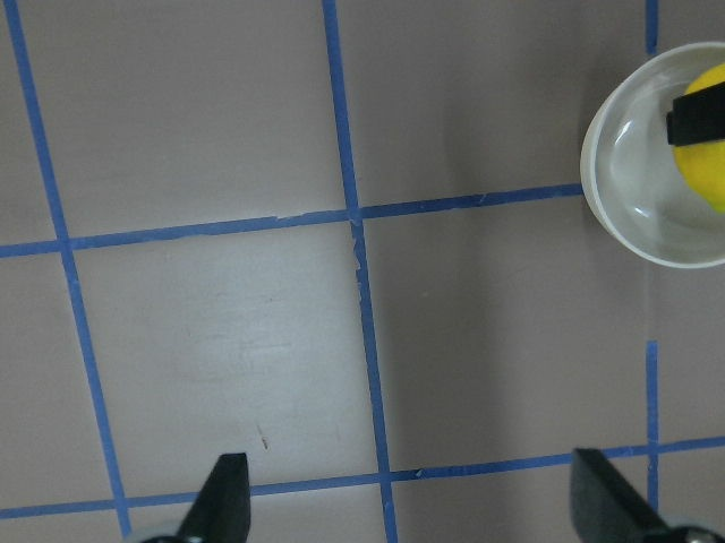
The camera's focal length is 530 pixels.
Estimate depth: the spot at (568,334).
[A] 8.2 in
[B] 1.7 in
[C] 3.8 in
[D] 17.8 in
[D]
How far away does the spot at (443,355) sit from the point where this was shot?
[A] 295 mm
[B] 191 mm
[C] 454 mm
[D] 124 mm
[C]
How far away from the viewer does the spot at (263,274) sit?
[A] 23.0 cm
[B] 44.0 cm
[B]
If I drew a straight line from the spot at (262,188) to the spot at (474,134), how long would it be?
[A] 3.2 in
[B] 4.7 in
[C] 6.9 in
[C]
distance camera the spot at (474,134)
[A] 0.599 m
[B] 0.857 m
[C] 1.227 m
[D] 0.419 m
[D]
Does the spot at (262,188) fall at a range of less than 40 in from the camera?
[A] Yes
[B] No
[A]
